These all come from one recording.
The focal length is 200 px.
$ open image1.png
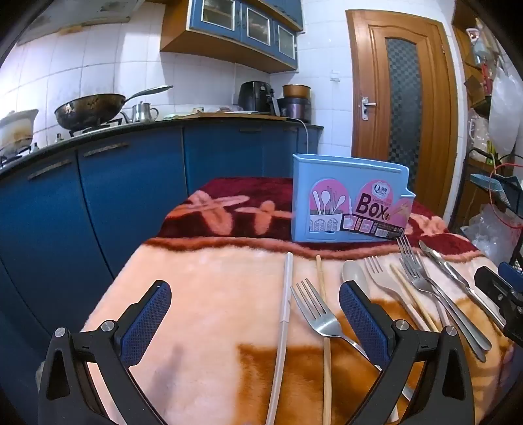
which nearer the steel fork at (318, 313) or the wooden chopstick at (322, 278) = steel fork
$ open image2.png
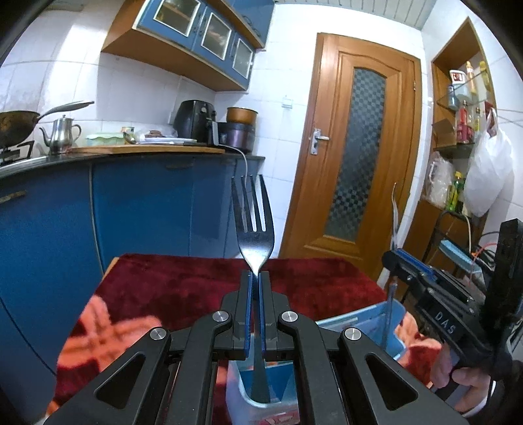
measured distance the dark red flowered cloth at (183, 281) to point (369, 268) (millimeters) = 1486
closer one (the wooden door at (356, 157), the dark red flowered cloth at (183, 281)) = dark red flowered cloth
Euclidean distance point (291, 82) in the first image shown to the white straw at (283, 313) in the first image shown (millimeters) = 1873
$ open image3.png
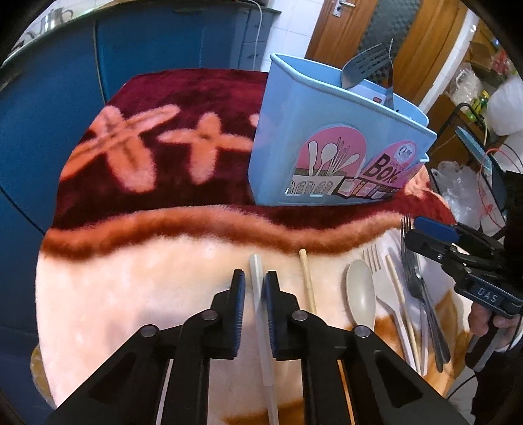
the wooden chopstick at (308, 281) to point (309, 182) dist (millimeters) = 73
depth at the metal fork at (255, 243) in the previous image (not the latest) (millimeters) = 128
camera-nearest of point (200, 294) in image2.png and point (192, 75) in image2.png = point (200, 294) in image2.png
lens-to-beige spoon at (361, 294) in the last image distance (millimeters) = 138
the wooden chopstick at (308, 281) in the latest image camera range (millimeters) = 136
